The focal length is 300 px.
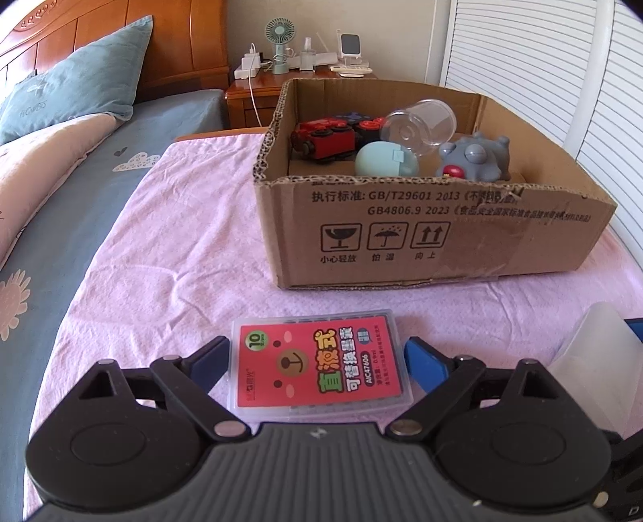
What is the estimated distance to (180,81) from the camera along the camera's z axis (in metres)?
0.78

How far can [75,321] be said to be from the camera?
15.9 cm

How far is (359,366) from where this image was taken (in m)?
0.14

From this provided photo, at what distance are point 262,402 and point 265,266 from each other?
3.68 inches

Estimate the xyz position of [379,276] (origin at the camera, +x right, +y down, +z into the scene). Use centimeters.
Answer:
(3.6, 0.4, 17.3)

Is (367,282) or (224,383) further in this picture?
(367,282)

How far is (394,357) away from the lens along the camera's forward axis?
13.8 centimetres

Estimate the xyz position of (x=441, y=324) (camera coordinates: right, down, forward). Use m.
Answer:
(0.073, 0.032, 0.164)

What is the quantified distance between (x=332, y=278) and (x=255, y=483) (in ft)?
0.44

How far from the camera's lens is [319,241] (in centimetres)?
15.0

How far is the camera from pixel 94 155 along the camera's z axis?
0.52 m

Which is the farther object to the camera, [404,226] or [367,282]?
[367,282]

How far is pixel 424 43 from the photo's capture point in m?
0.90

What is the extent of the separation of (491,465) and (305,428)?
0.04 meters

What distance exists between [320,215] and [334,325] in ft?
0.18

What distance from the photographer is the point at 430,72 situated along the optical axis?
0.99 metres

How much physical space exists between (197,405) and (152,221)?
212 mm

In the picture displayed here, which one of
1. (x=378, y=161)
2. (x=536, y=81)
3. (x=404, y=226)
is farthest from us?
(x=536, y=81)

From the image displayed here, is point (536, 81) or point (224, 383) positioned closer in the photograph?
point (224, 383)

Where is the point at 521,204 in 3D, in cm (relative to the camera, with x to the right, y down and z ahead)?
(11.2, -3.6, 13.4)

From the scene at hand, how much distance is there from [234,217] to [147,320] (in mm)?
105

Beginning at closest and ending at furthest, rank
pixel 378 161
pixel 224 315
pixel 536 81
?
pixel 224 315, pixel 378 161, pixel 536 81

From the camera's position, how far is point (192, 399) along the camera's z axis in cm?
7.0
